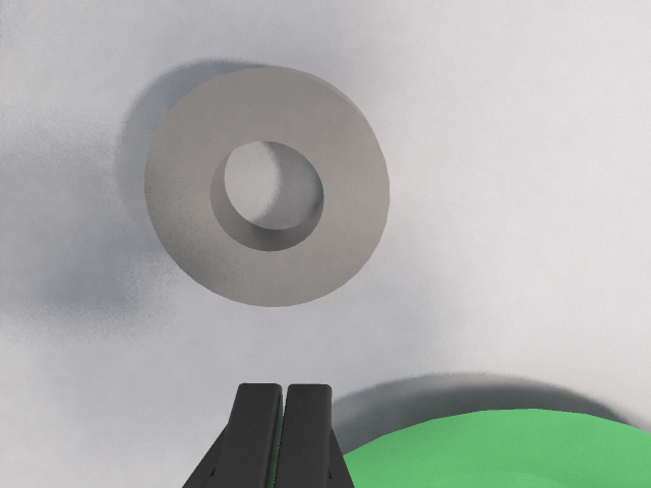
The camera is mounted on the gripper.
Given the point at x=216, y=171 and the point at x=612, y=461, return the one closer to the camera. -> point at x=216, y=171
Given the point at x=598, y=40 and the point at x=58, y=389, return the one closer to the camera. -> point at x=598, y=40
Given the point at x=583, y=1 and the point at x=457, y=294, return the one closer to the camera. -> point at x=583, y=1
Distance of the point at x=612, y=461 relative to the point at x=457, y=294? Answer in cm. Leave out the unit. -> 8.4
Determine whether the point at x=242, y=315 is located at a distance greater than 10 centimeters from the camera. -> yes
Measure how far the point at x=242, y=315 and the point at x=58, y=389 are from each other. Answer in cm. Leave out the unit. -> 7.9
